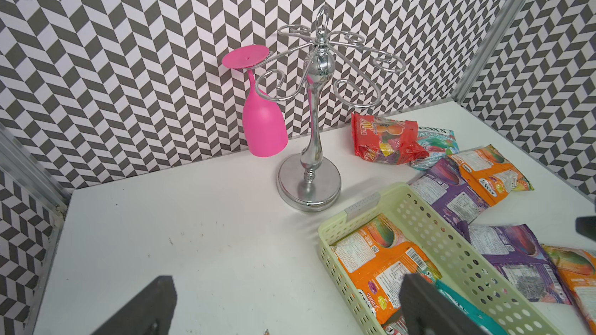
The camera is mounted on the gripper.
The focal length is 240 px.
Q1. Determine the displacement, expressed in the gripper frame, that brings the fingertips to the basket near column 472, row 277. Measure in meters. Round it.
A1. The gripper should go 0.31 meters right, 0.26 meters down and 0.19 meters forward.

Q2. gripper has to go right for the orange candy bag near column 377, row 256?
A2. Yes

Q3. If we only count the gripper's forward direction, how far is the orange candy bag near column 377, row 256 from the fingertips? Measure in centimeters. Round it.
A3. Estimated 24 centimeters.

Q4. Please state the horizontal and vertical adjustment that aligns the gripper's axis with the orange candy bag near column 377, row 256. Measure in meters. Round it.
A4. Go 0.18 meters right and 0.28 meters down.

